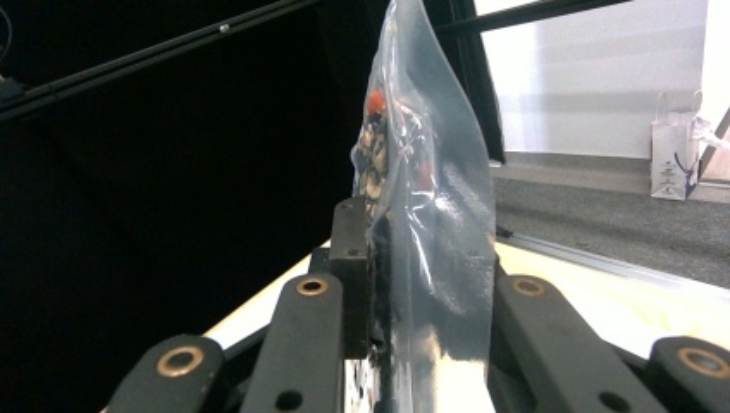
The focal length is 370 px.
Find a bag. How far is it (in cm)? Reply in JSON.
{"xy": [675, 152], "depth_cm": 120.5}
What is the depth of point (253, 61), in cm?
116.0
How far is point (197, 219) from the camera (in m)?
1.17
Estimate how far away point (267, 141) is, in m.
1.25
